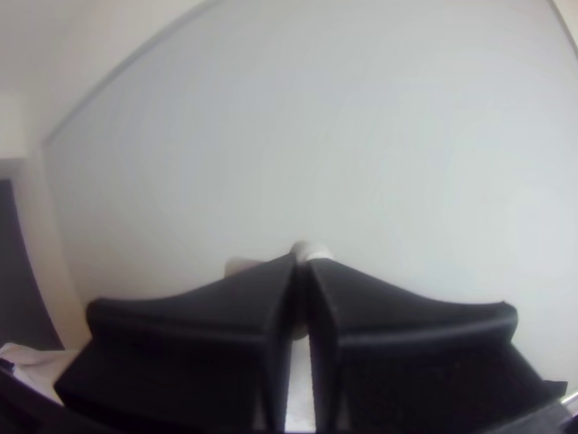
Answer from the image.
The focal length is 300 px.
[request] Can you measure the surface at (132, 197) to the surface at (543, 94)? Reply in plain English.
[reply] A string stretched from the surface at (132, 197) to the surface at (543, 94) would measure 1.079 m.
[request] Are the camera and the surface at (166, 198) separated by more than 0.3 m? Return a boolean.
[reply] true
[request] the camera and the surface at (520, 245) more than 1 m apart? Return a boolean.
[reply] false
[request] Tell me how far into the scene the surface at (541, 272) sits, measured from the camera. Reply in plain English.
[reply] The z-distance from the camera to the surface at (541, 272) is 0.518 m.
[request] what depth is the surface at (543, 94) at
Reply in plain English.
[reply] From where the picture was taken, the surface at (543, 94) is about 0.443 m away.
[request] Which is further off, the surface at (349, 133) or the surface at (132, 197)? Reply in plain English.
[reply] Seen from the camera, of the surface at (349, 133) and the surface at (132, 197) the further one is the surface at (132, 197).
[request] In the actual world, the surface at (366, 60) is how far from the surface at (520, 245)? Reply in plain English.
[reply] A straight line from the surface at (366, 60) to the surface at (520, 245) would be 0.535 m long.
